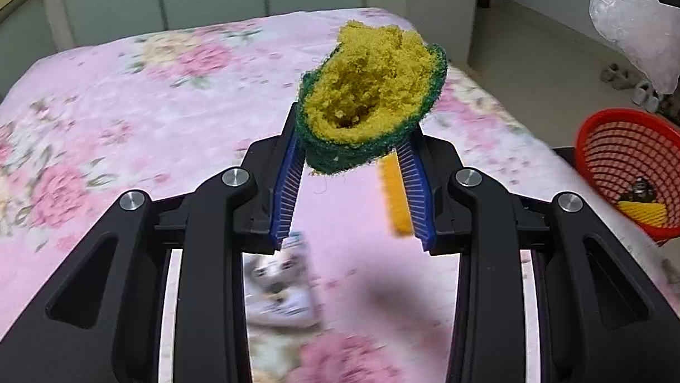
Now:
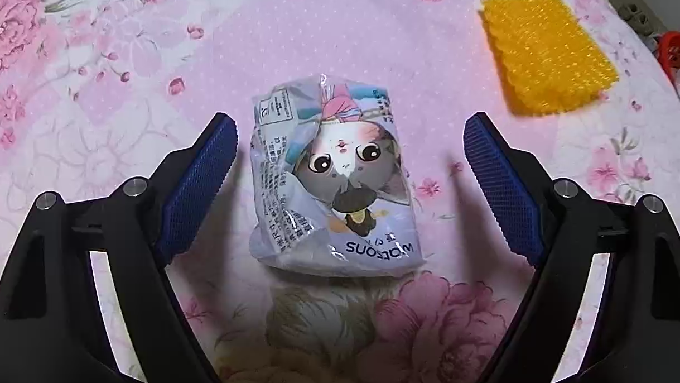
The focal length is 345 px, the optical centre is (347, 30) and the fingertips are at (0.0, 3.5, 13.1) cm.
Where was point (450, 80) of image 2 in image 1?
[350, 218]
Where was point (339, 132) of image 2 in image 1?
[271, 257]
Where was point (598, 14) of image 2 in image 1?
[492, 139]
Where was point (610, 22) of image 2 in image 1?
[504, 142]
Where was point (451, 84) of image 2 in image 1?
[351, 221]
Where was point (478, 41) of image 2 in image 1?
[374, 189]
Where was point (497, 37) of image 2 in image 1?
[385, 185]
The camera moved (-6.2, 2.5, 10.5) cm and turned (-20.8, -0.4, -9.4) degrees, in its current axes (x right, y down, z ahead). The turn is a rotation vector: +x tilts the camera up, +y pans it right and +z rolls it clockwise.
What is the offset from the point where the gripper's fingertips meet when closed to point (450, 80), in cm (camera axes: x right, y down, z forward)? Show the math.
In image 1: (350, 218)
Lens distortion: significant, but it mostly cancels in the depth
Corrected for the turn = (350, 218) rotated by (20.8, 0.4, 9.4) degrees = (334, 76)
Shift in x = 334 - 450 = -116 px
Pixels from centre = 334 - 347 = -13 px
Depth = (focal length * move right - pixels from centre * move ahead) / shift = (345 * (-6.2) - (-13) * 10.5) / (-116) = (-2139 - (-136.5)) / (-116) = -2002.5 / (-116) = 17.3 cm
Right of the camera ~ 5.4 cm
Down from the camera ~ 2.6 cm
Offset = (right, down, depth) - fingertips = (5.4, 2.6, 17.3) - (0.0, 3.5, 13.1) = (5.4, -0.9, 4.2) cm
Would closing now pinch that exact spot? no
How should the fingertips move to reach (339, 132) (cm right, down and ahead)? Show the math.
In image 1: (271, 257)
Lens distortion: too large to triangulate
Estimated depth ~ 11.5 cm
Right of the camera = (x - centre x) * depth / focal length = (339 - 347) * 11.5 / 345 = -0.3 cm
Down from the camera = (y - centre y) * depth / focal length = (132 - 30) * 11.5 / 345 = 3.4 cm
Offset = (right, down, depth) - fingertips = (-0.3, 3.4, 11.5) - (0.0, 3.5, 13.1) = (-0.3, -0.1, -1.6) cm
Would closing now pinch that exact spot? yes
